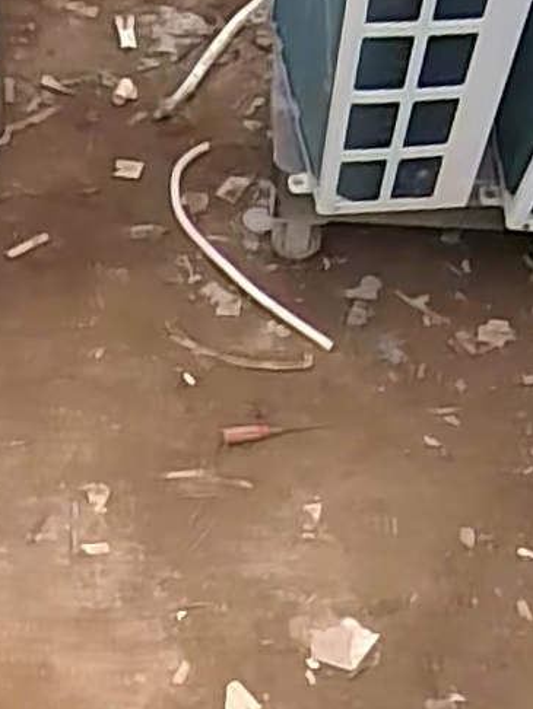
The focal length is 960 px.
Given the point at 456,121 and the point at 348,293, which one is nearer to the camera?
the point at 456,121

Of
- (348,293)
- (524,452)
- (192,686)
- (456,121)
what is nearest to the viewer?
(192,686)

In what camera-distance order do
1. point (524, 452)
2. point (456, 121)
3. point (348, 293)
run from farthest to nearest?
point (348, 293), point (524, 452), point (456, 121)

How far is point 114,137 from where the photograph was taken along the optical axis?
7.477 ft

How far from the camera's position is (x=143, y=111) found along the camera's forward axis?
7.657ft

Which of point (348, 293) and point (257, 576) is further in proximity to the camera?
point (348, 293)

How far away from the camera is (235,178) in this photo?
2185mm

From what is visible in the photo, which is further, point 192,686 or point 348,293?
point 348,293

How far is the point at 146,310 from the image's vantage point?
1.901m

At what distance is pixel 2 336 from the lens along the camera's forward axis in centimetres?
183.9

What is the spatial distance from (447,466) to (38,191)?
3.557 ft

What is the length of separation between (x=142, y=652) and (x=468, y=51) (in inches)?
40.10

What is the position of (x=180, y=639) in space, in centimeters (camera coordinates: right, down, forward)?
(-13.3, 44.1, 145.1)

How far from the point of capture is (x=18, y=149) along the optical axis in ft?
7.354

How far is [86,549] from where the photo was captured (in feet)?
5.056

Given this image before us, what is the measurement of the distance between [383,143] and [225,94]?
857 millimetres

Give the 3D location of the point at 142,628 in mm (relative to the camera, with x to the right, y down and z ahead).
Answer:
(-193, 424, 1452)

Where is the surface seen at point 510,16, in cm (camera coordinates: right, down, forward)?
(34.8, -48.5, 146.3)

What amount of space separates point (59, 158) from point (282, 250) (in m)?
0.592

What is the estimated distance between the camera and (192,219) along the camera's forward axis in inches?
82.67

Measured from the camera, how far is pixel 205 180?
2188 mm

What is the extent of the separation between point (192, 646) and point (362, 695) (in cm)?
26.6

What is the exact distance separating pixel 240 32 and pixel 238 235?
0.659 meters
